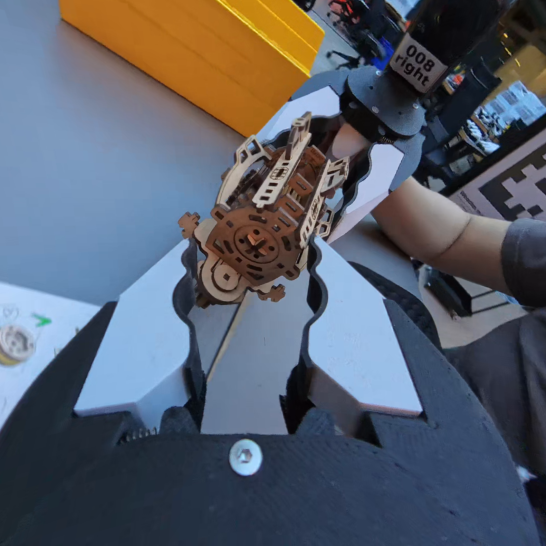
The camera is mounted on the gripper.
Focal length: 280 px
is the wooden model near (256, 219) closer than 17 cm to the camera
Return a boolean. true
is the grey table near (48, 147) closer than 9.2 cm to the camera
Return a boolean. false
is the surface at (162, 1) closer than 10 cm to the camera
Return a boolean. false
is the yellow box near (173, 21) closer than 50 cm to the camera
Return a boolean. true
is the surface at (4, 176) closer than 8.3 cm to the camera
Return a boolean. false
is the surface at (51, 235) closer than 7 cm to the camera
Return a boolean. false
